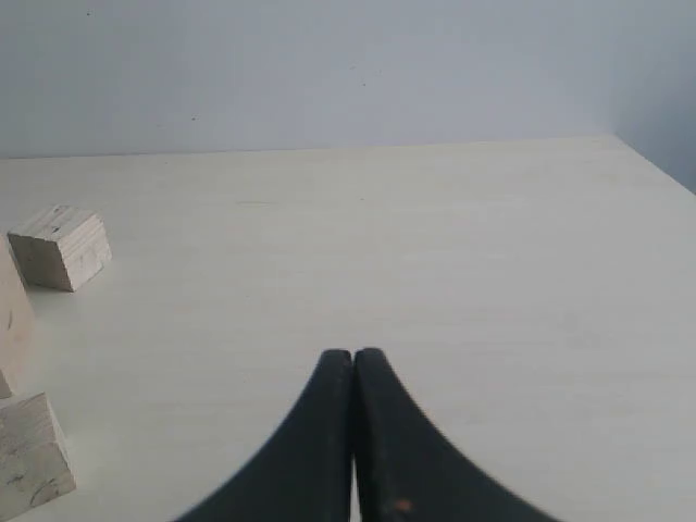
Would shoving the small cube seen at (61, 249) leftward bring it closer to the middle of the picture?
no
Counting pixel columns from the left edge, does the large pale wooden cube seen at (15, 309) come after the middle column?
no
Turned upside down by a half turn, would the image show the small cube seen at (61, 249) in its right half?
yes
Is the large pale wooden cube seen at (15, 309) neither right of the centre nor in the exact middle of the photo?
yes
